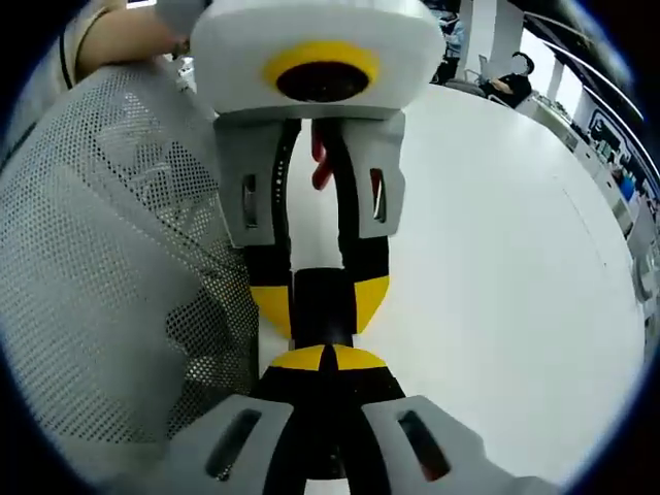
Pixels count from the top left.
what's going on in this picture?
a fisheye view of grey, black and yellow gripper parts around a dark object over a white table, with a grey mesh container on the left and an office-like room behind.
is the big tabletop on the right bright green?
no, it's white
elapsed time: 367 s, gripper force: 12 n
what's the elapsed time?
367 s
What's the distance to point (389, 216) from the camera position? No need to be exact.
10 cm or so.
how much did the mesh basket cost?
can't tell from the photo
